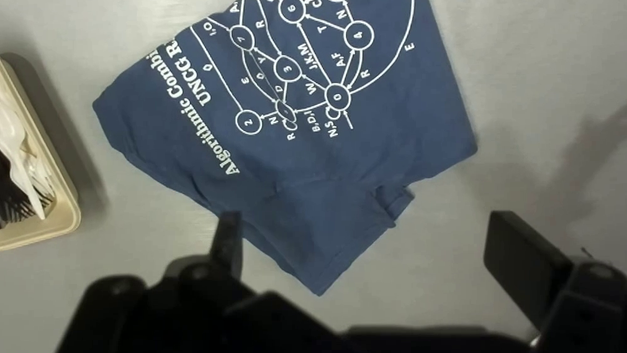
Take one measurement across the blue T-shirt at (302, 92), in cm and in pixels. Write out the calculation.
Real span ≈ 28.0 cm
Edge pixels: (226, 10), (407, 205)
Apparent span = √((407 - 226)² + (205 - 10)²) = 266 px
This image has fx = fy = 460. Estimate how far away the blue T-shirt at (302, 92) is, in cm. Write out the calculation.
Depth = focal length · real span / apparent span = 460 · 28.0 / 266 = 48.4 cm
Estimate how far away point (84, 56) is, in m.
0.489
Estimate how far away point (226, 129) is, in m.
0.490
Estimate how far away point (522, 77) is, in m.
0.445
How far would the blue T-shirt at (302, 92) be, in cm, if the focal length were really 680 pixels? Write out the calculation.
Depth = focal length · real span / apparent span = 680 · 28.0 / 266 = 71.6 cm
